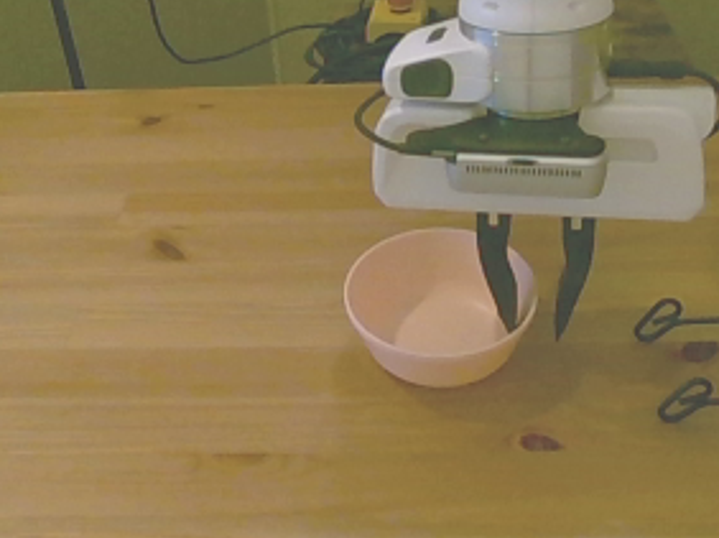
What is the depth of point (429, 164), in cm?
61.1
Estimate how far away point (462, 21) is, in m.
0.57
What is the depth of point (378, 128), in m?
0.60
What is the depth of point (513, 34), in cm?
53.9
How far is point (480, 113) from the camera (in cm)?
58.7
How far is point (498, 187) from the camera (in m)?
0.61
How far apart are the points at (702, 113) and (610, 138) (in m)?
0.05
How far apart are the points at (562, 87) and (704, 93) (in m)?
0.09
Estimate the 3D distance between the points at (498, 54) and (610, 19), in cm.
6.6
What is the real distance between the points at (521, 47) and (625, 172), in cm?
10.4
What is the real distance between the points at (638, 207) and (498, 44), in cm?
13.4
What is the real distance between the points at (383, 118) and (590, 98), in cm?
12.1
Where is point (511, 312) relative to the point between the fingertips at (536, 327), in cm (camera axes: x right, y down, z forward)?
-1.9, -1.2, -1.4
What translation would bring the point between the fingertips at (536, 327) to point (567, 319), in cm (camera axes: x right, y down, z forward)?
1.6, -0.8, -2.1
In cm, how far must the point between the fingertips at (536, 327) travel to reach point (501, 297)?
3.8
